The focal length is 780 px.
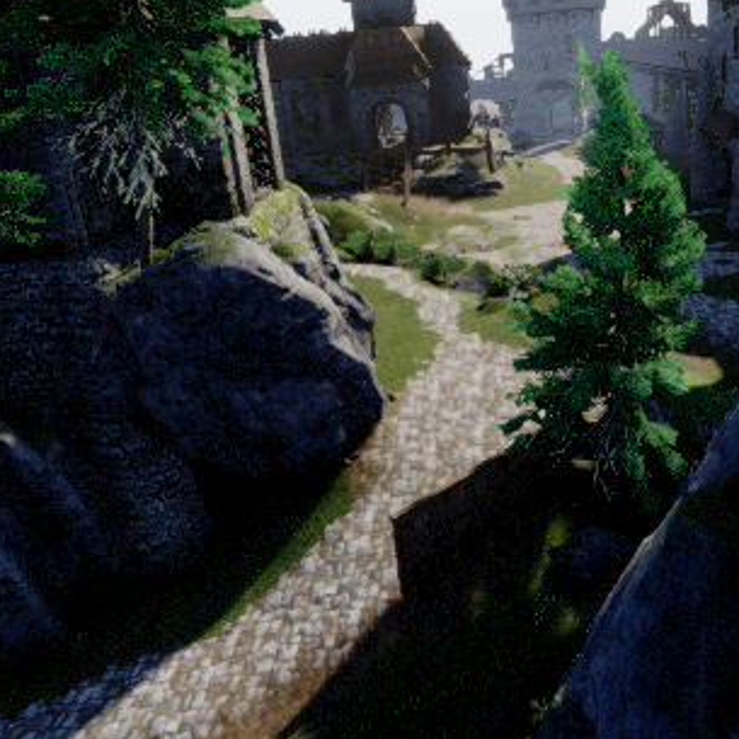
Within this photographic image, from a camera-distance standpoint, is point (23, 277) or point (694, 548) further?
point (23, 277)

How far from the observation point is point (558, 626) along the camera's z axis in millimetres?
17462

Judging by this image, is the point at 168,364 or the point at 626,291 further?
the point at 168,364

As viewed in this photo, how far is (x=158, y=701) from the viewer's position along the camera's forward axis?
1750 cm

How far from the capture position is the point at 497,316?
91.2 feet

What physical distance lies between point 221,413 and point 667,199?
11.6m

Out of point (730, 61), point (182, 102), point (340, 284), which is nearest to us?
point (182, 102)

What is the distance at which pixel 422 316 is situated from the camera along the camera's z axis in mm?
29088

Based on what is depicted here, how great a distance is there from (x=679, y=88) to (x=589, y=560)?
6256 cm

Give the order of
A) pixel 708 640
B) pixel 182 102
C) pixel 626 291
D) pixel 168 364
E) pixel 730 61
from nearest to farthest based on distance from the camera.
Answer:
pixel 708 640
pixel 182 102
pixel 626 291
pixel 168 364
pixel 730 61

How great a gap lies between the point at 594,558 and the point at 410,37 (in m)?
50.2

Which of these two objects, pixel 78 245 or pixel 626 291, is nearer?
pixel 626 291

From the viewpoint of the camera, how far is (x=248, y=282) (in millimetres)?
18116

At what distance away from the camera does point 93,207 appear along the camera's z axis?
21.1m

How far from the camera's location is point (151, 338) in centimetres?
1821

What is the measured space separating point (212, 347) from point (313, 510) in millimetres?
5122

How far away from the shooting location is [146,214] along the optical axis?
17835 millimetres

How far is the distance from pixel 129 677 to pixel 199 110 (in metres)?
12.4

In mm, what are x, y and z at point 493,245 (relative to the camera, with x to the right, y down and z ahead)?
(7317, -7370, 44408)

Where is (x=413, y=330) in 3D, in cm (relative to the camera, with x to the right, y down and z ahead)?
(162, -148, 2747)

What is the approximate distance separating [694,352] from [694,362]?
2.79ft

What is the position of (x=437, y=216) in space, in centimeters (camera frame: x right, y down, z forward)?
(471, -1055, 5178)

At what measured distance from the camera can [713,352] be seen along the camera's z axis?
92.9 ft
